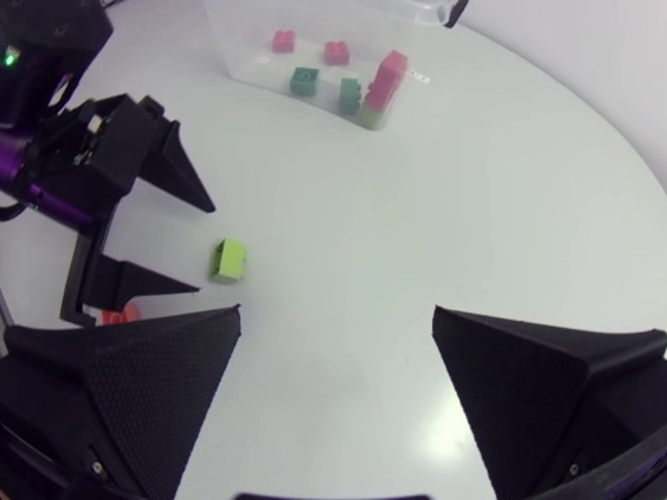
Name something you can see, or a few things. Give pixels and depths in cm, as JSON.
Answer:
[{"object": "lime brick", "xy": [229, 257], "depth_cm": 25.0}]

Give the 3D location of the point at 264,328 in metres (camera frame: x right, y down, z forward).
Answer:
(-0.059, 0.068, 0.263)

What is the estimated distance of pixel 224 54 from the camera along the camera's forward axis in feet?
1.086

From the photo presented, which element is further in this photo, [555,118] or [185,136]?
[555,118]

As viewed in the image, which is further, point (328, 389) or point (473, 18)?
point (473, 18)

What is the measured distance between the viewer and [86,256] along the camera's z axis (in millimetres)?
141

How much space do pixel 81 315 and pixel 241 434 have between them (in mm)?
162

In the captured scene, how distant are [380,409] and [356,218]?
0.178 m

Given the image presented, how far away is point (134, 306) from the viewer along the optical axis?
258 millimetres

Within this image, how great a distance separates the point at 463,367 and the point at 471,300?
22.0 centimetres

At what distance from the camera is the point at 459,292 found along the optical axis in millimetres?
283

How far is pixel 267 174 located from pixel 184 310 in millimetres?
161

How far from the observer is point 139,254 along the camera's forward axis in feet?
0.913

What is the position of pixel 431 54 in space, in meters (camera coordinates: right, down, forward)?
(0.159, -0.316, 0.425)

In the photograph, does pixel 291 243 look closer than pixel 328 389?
No

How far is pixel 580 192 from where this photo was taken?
0.343 meters

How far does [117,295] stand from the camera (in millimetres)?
151

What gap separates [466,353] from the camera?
0.269 feet
